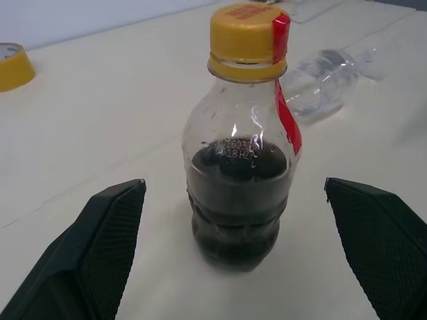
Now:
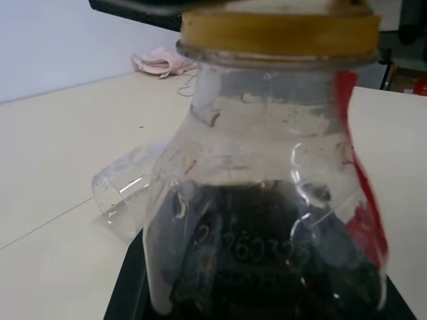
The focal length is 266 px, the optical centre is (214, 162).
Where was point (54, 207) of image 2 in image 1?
hidden
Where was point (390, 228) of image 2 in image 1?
out of view
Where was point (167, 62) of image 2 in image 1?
out of view
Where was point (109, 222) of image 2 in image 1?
hidden
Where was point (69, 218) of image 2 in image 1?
hidden
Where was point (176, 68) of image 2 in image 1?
out of view
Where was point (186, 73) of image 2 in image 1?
out of view
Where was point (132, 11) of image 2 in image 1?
out of view
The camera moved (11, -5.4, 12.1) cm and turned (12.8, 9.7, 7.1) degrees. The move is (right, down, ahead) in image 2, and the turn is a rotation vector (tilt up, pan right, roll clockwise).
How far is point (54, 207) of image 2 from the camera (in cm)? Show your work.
In image 1: hidden, so can't triangulate
Depth ≈ 25.0 cm
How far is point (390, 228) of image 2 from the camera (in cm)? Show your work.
In image 1: out of view, so can't triangulate
Depth ≈ 22.0 cm
